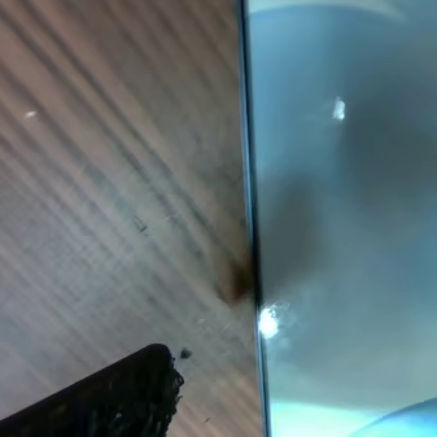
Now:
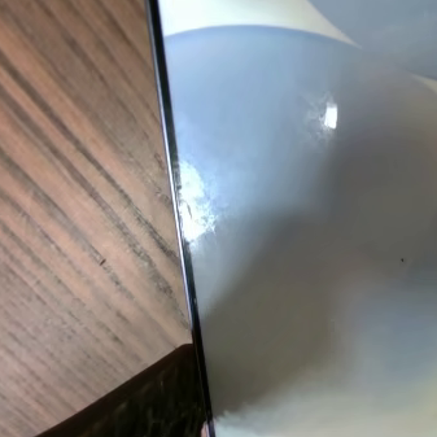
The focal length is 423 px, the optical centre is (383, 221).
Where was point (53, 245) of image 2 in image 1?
[100, 214]
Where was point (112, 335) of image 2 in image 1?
[148, 296]
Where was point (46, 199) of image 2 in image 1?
[96, 172]
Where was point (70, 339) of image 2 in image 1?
[111, 300]
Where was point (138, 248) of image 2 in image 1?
[175, 216]
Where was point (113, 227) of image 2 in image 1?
[154, 197]
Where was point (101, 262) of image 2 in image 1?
[142, 229]
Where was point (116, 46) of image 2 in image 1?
[165, 38]
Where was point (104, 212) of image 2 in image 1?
[147, 183]
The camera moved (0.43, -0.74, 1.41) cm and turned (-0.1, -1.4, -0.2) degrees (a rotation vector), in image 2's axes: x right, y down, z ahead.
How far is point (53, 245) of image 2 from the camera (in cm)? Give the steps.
Same point in image 1: (100, 214)
Lens distortion: too large to triangulate
Estimated depth ≈ 9.1 cm
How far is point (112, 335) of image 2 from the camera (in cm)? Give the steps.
Same point in image 1: (148, 296)
Lens distortion: too large to triangulate
Estimated depth ≈ 9.8 cm
